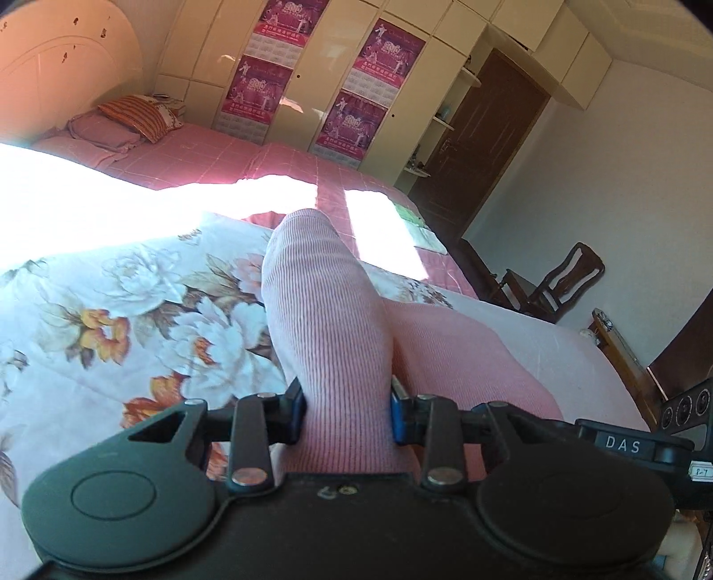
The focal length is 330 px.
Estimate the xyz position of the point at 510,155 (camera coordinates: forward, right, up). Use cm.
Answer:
(299.5, 171.6, 157.7)

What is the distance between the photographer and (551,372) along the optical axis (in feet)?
1.86

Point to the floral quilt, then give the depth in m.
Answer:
(112, 304), 0.279 m

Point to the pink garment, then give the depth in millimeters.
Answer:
(321,312), 168 millimeters

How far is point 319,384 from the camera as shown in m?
0.13

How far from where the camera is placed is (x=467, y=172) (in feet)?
10.12

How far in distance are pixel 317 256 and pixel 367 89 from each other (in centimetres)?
244.1

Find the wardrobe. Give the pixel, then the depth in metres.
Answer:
[312, 76], 1.967 metres

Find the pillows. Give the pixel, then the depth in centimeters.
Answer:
(142, 116), 121.3 centimeters

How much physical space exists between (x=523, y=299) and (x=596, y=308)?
0.60m

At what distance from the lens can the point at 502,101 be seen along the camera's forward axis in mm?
2582

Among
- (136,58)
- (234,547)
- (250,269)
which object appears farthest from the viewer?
(136,58)

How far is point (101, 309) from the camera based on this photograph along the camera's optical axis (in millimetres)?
267

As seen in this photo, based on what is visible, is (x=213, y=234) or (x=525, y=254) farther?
(x=525, y=254)

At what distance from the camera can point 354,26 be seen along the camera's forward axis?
5.690ft

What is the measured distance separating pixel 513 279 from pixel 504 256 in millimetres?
854

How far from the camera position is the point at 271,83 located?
1957 millimetres

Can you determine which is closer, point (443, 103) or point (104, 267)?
point (104, 267)

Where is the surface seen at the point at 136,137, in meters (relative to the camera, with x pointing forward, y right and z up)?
(1.182, -1.004, 0.780)

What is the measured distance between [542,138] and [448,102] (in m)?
1.15

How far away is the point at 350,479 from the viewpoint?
0.06 meters

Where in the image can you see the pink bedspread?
[214, 156]
